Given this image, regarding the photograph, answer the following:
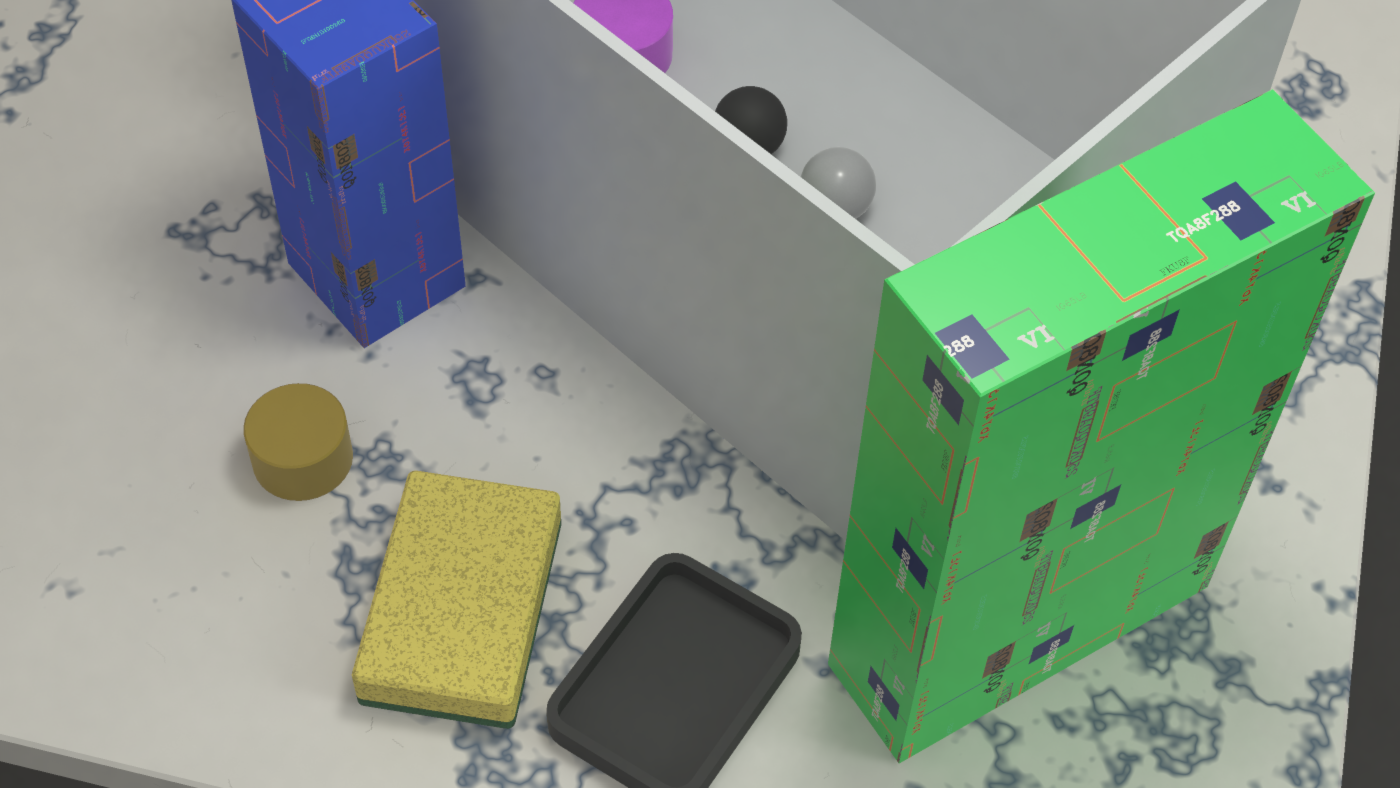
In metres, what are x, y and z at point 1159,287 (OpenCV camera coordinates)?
(0.162, -0.038, 0.787)

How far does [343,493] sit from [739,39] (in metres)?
0.356

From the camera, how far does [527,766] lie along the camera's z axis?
999 millimetres

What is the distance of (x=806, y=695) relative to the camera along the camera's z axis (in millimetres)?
1022

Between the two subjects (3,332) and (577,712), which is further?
(3,332)

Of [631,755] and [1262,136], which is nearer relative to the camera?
[1262,136]

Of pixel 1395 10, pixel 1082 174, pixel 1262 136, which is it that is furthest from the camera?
pixel 1395 10

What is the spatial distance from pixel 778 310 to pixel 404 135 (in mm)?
196

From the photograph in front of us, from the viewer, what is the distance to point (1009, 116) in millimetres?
1208

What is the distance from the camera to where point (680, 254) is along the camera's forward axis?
1015 mm

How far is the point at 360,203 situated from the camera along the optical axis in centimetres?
104.1

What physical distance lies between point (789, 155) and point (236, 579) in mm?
374

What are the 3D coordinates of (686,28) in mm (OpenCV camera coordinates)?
(-8, -205, 1250)

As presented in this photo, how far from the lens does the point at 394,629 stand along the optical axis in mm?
1006

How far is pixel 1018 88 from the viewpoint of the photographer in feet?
3.895

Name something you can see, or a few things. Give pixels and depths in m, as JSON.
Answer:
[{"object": "box", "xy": [1079, 414], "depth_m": 0.818}, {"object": "cylinder", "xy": [298, 441], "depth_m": 1.057}]

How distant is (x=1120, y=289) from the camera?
2.579 feet
